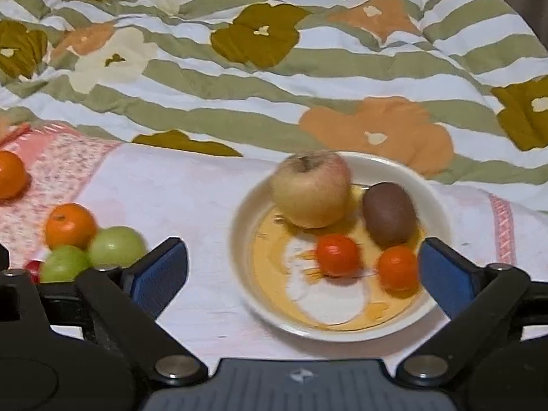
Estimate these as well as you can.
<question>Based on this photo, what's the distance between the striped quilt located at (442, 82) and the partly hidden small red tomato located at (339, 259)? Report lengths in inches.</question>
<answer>24.0 inches</answer>
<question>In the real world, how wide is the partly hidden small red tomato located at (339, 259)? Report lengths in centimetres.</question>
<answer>3.6 centimetres</answer>
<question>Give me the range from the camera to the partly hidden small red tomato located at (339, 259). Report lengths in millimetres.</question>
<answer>331 millimetres</answer>
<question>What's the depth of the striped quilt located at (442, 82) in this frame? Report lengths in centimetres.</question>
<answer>83.4 centimetres</answer>
